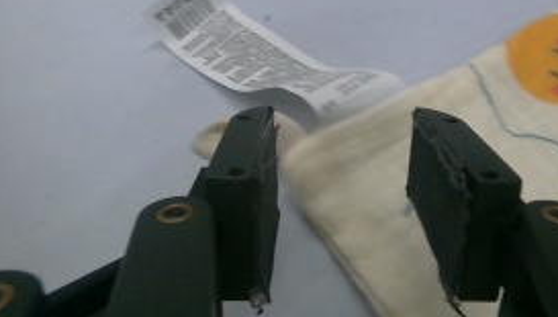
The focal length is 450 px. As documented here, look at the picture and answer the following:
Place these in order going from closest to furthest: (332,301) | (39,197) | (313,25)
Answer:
(332,301)
(39,197)
(313,25)

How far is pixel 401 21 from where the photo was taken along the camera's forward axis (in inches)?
6.18

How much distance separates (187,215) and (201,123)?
7.3 cm

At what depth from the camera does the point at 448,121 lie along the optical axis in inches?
3.71

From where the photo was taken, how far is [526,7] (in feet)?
0.51

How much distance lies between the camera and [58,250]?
129mm

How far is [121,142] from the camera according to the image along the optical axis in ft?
0.47

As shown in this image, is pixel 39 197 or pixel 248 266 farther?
pixel 39 197

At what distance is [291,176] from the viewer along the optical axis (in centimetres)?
13.3

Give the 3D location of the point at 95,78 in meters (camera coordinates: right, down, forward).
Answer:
(-0.063, -0.027, 0.158)

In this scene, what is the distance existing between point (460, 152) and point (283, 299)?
0.06 metres

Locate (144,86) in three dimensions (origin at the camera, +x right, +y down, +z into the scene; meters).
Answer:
(-0.045, -0.024, 0.154)

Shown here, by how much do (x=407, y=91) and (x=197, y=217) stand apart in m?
0.09

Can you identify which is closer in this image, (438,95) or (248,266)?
(248,266)

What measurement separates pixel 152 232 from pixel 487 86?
117 millimetres

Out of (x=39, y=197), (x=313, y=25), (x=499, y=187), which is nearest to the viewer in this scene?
(x=499, y=187)

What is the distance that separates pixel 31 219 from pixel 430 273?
0.375 ft

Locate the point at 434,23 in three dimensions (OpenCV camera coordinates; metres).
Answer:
(0.056, -0.049, 0.155)

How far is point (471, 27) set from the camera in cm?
15.2

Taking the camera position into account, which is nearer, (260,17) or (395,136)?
(395,136)

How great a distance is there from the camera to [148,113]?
0.15 meters

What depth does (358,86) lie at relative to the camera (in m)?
0.14
